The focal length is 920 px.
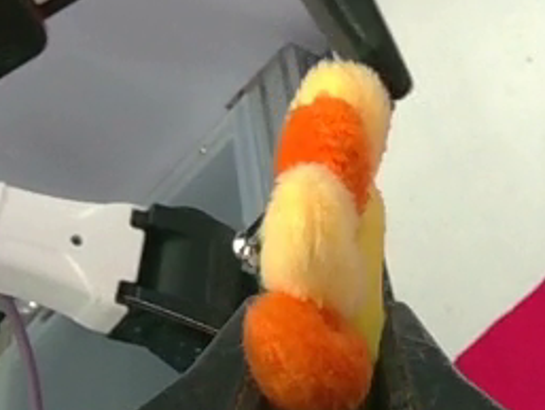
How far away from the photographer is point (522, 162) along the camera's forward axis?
0.536 metres

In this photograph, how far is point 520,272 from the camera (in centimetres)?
50.5

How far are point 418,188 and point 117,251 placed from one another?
20.1 cm

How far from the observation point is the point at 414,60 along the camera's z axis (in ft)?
2.167

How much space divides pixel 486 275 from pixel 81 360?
0.503 metres

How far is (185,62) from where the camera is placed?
82.3cm

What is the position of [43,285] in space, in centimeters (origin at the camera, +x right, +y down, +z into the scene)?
(-12.7, 4.5, 52.7)

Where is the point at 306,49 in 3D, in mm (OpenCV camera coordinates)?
(31, -135, 805)

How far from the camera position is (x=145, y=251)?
21.48 inches

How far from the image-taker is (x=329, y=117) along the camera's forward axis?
114mm

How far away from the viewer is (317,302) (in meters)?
0.102

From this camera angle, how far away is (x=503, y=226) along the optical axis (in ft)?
1.738

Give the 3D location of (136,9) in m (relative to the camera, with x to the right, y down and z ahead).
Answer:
(-0.111, -0.163, 0.778)

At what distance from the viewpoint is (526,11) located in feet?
1.900
